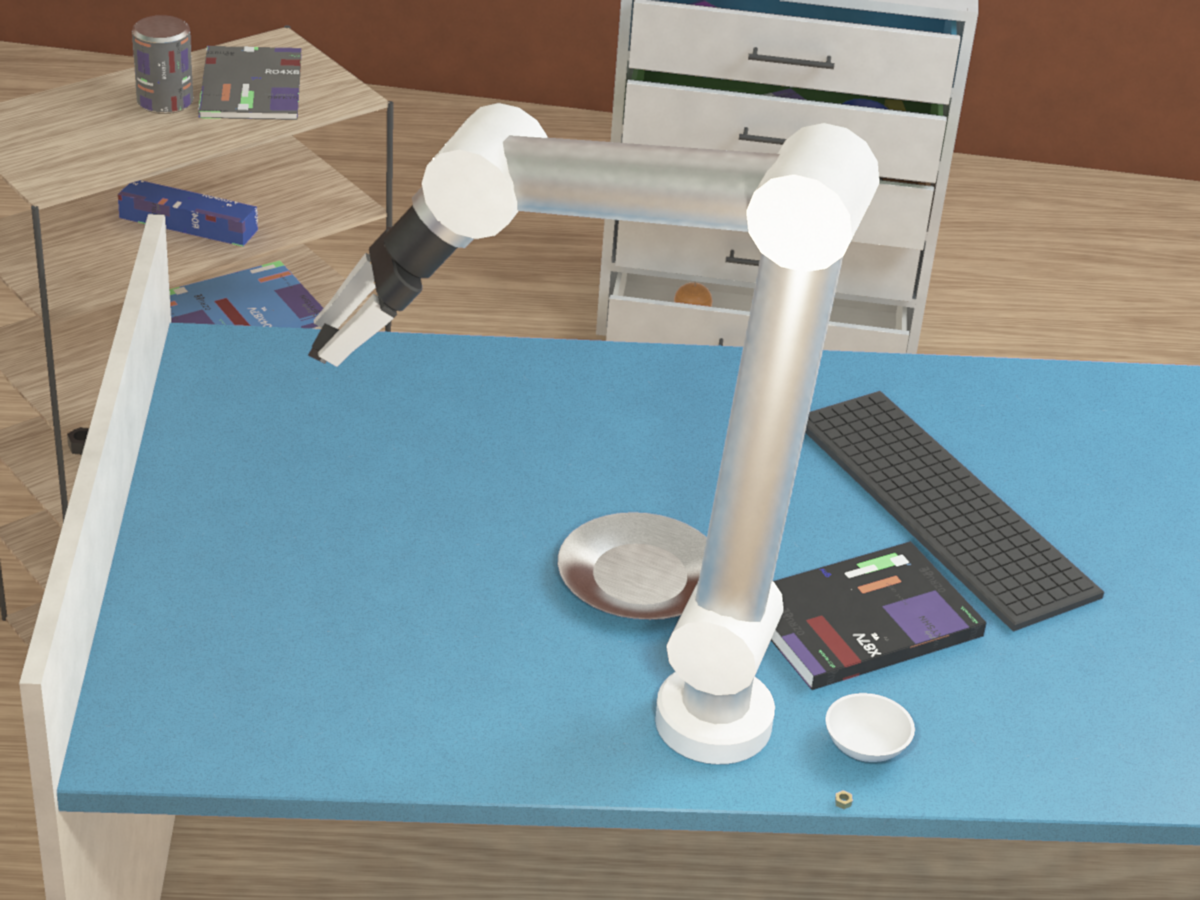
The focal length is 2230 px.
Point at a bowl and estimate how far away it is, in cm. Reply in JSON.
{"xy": [869, 727], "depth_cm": 232.8}
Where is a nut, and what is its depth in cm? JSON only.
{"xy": [845, 797], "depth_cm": 224.5}
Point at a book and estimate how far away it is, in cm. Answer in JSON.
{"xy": [869, 615], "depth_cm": 244.7}
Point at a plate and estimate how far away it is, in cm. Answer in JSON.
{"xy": [633, 564], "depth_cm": 251.7}
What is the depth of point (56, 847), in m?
2.22
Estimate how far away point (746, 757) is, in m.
2.28
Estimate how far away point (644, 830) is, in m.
3.14
